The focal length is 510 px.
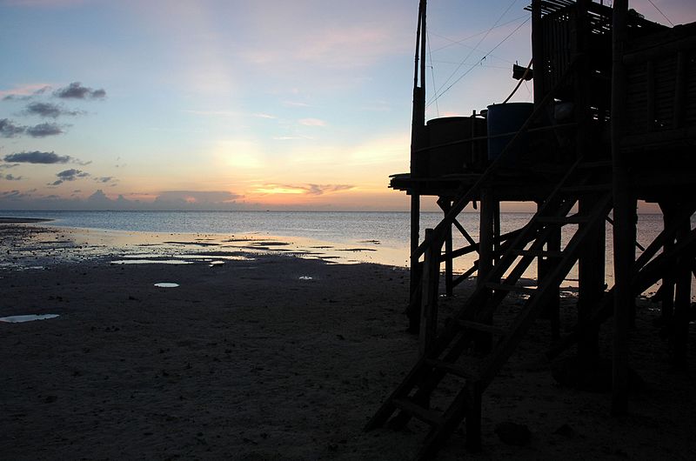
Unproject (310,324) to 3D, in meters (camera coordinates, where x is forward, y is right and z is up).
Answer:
(12.62, -0.93, -2.31)

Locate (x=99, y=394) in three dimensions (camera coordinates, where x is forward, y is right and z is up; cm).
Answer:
(758, -368, -243)

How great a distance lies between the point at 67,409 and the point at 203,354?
3012 millimetres

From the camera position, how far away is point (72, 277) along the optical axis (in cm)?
1961

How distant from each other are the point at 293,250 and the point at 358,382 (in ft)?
95.3

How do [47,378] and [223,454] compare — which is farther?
[47,378]

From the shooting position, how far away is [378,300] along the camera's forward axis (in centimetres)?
1592

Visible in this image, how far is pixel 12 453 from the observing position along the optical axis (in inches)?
224

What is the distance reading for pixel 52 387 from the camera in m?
7.81

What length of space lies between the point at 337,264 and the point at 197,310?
13.2 m

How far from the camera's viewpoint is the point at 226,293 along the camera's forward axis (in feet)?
55.4

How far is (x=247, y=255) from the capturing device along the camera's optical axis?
31.5m

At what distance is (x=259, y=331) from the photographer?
38.5 ft

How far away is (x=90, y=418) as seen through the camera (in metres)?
6.70

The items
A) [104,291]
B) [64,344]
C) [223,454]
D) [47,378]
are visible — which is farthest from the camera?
[104,291]

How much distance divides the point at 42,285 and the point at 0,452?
1324cm

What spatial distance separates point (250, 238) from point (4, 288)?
35566 millimetres

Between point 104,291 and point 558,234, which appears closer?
point 558,234

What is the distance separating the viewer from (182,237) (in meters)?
50.7

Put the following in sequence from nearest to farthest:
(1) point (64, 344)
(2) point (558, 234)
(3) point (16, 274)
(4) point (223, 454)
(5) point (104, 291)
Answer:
(4) point (223, 454), (1) point (64, 344), (2) point (558, 234), (5) point (104, 291), (3) point (16, 274)

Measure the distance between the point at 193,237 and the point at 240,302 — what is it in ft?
125

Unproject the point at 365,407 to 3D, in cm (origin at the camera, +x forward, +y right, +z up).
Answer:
(721, 25, -250)
